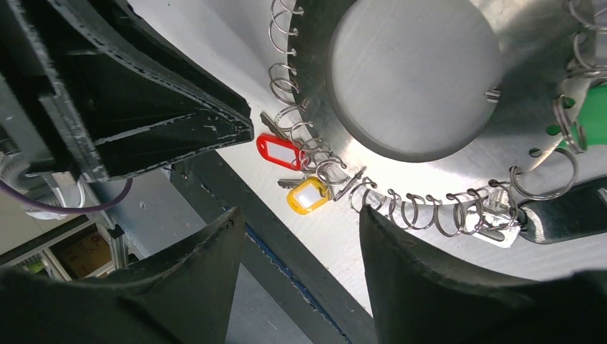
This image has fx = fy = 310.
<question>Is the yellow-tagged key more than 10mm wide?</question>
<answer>Yep.</answer>
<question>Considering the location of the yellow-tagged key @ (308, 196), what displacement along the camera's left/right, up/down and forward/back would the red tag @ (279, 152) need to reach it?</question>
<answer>Right by 22mm / down by 33mm / forward by 3mm.</answer>
